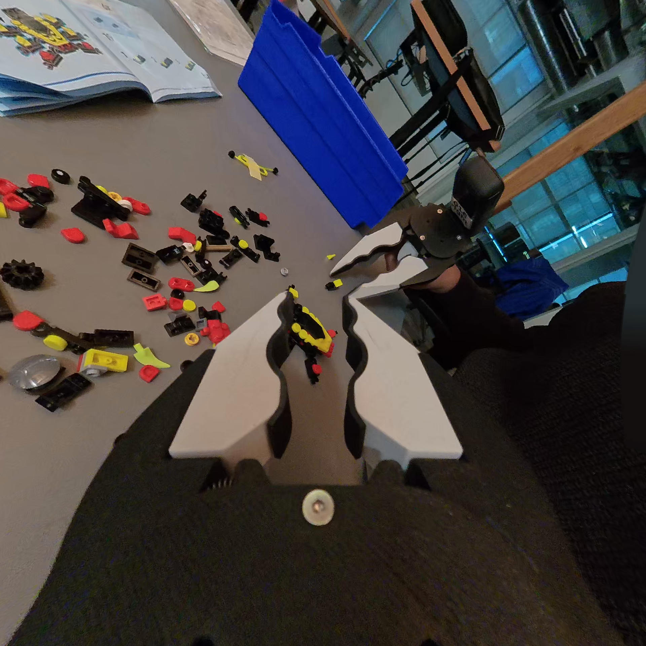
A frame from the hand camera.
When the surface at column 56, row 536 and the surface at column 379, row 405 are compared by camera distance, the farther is the surface at column 56, row 536.
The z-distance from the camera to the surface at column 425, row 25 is one thousand one hundred eighty-three millimetres.
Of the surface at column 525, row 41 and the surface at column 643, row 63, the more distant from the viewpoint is the surface at column 525, row 41.
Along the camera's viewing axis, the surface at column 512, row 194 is two thousand three hundred three millimetres out.
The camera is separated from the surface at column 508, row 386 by two hundred sixty-four millimetres.
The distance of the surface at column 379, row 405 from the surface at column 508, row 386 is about two hundred fifty-four millimetres.
